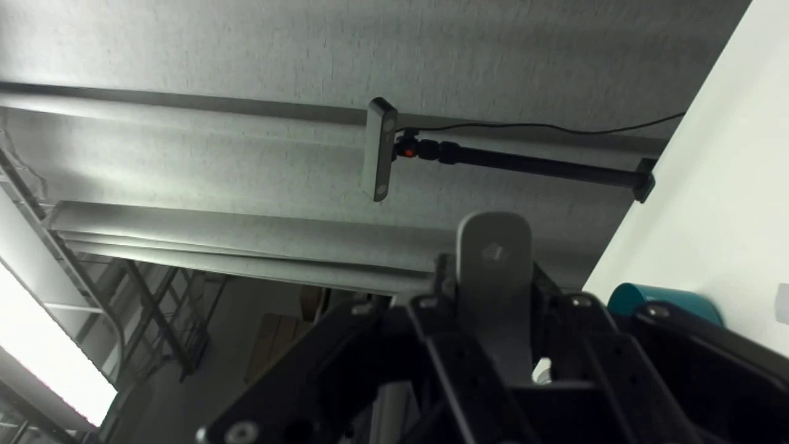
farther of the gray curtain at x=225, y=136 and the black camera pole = The gray curtain
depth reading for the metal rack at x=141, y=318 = 277.3 centimeters
